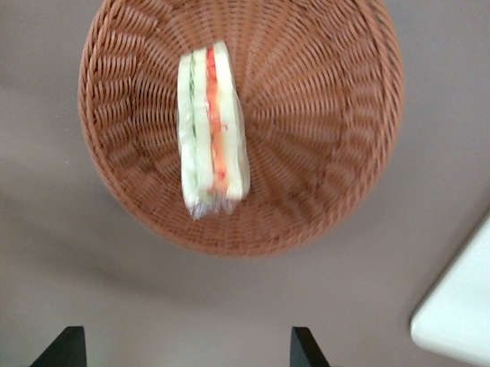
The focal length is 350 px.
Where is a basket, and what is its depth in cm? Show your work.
Location: (322, 134)
Edges: (83, 127), (398, 127)
Apparent span = 398 - 83 = 315 px
Actual span: about 29.2 cm
Depth = focal length * actual span / apparent span = 350 * 29.2 / 315 = 32.4 cm
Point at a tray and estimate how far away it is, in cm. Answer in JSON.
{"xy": [467, 314], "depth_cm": 45.0}
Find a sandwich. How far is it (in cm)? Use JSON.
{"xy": [213, 125], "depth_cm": 28.8}
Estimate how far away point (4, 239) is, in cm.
47.3
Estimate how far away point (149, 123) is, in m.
0.373
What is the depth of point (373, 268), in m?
0.435
